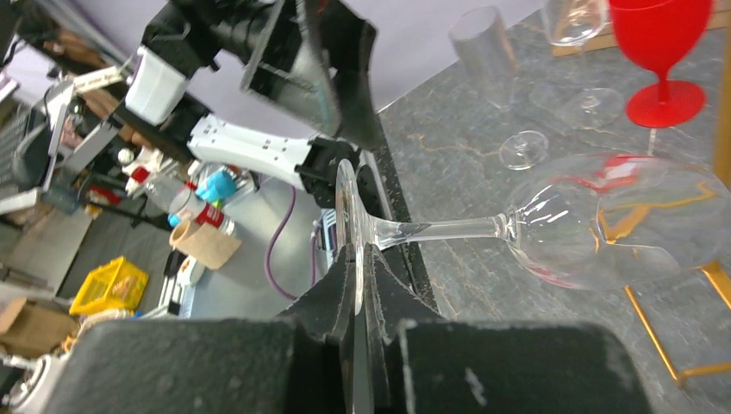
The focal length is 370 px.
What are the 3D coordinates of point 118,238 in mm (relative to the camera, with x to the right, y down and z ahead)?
(-2298, 281, 3459)

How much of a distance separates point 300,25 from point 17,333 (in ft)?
10.58

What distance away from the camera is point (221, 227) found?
0.80 m

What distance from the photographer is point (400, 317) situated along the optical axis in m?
0.08

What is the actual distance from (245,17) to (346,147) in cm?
24.1

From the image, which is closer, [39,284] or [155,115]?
[155,115]

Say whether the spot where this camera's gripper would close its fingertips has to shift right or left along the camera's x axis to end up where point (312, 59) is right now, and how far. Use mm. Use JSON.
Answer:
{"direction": "left", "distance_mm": 35}

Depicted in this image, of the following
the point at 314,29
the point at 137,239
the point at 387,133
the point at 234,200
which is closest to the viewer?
the point at 314,29

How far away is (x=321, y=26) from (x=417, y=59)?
21.02 inches

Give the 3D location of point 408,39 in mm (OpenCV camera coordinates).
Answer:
(90, -342, 750)

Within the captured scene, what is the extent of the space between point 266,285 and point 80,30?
60.0 cm

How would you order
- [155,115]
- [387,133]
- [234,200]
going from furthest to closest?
[234,200] → [387,133] → [155,115]

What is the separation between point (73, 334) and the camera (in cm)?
252.9

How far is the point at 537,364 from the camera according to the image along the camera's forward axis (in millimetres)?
32

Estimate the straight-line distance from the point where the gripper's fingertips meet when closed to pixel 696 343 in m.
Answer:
0.34

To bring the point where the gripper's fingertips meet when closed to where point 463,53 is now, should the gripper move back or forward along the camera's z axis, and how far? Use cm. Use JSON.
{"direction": "forward", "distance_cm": 25.4}

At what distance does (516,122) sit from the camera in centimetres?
56.0

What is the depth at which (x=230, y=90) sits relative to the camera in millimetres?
772

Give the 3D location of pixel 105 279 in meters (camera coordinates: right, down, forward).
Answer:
(-1.871, 0.511, 2.673)

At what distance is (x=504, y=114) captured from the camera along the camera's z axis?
582 mm

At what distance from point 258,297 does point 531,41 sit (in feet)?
2.15

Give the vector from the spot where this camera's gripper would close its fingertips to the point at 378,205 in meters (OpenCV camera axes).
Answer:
(0.026, -0.022, 0.456)

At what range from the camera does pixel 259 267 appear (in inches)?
27.81

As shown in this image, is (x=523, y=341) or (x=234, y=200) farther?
(x=234, y=200)

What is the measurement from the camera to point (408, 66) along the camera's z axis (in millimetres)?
791

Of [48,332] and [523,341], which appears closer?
[523,341]

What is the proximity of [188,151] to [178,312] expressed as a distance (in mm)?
377
